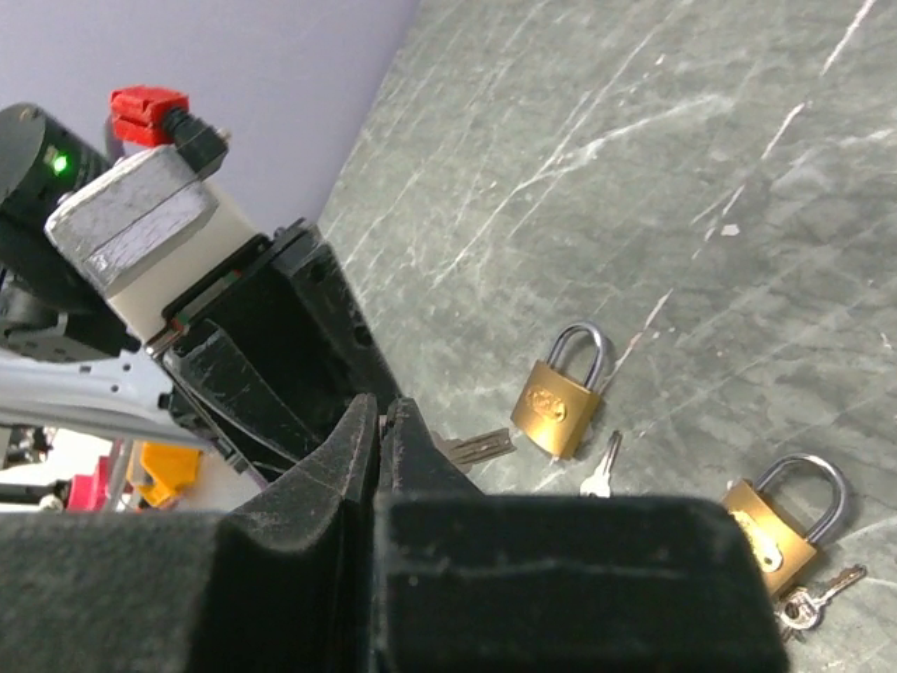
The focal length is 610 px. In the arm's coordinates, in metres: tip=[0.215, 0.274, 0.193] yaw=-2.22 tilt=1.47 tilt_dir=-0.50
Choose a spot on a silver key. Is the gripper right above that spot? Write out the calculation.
Silver key: pixel (800, 613)
Where the gripper would land: (762, 507)
Offset right in the picture ≈ -0.002 m
Offset up in the picture ≈ -0.037 m
Picture right, in the arm's axes = (cos(yaw), sin(yaw)) = (cos(-2.22), sin(-2.22)) = (-0.605, -0.797)
Picture up, in the arm's axes = (-sin(yaw), cos(yaw)) = (0.797, -0.605)
Move = offset right × picture right + offset up × picture up = -0.002 × (-0.605, -0.797) + (-0.037) × (0.797, -0.605) = (-0.028, 0.024) m
Target = tip + move = (0.215, 0.274) + (-0.028, 0.024) = (0.187, 0.298) m
Distance to move = √((-0.028)² + 0.024²) = 0.037 m
Lined up (within 0.02 m)? 0.037 ≥ 0.02, so no
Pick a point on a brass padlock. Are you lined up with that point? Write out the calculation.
Brass padlock: pixel (557, 405)
Where the gripper would land: (762, 507)
Offset right in the picture ≈ -0.090 m
Offset up in the picture ≈ 0.071 m
Picture right, in the arm's axes = (cos(yaw), sin(yaw)) = (cos(-2.22), sin(-2.22)) = (-0.605, -0.797)
Picture up, in the arm's axes = (-sin(yaw), cos(yaw)) = (0.797, -0.605)
Move = offset right × picture right + offset up × picture up = -0.090 × (-0.605, -0.797) + 0.071 × (0.797, -0.605) = (0.111, 0.029) m
Target = tip + move = (0.215, 0.274) + (0.111, 0.029) = (0.326, 0.303) m
Distance to move = √(0.111² + 0.029²) = 0.115 m
Lined up (within 0.02 m)? 0.115 ≥ 0.02, so no
